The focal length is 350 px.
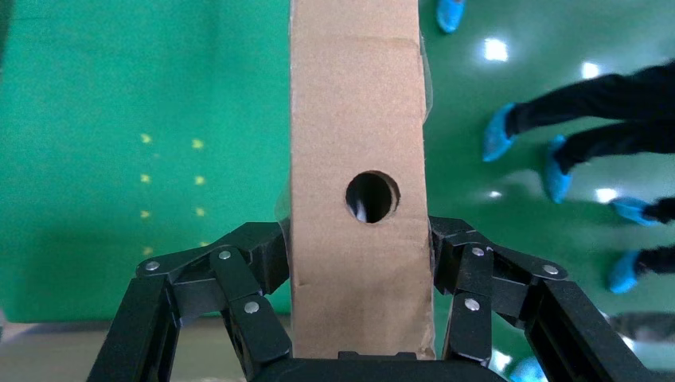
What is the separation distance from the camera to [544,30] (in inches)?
35.58

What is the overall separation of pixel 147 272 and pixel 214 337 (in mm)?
456

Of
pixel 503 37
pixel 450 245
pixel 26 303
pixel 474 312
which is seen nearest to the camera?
pixel 474 312

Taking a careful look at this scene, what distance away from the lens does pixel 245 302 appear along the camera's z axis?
0.09 m

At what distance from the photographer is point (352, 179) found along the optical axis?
124 millimetres

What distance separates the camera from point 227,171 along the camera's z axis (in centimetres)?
53.2

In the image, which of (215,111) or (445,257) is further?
(215,111)

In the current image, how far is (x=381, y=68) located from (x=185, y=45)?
516 mm

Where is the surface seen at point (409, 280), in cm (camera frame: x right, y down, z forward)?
(2.5, 3.1, 12.5)

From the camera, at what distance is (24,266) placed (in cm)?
44.7

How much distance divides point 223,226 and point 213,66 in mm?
252

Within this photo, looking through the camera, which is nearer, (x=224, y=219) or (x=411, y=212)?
(x=411, y=212)

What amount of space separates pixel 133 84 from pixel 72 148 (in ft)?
0.40

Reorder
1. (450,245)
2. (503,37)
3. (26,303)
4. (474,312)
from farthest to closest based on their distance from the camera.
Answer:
(503,37) → (26,303) → (450,245) → (474,312)

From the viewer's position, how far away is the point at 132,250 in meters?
0.48

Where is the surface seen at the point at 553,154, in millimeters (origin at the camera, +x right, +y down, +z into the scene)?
(545, -102, 878)

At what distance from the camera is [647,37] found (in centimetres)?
100.2

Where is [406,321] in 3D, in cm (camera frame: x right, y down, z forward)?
(2.4, 4.5, 12.3)

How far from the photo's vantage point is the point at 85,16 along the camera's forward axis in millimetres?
500

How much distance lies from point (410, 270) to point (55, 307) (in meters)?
0.53

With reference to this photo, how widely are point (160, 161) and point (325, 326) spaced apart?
47.5 cm

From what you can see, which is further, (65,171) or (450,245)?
(65,171)

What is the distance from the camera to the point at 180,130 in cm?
51.9
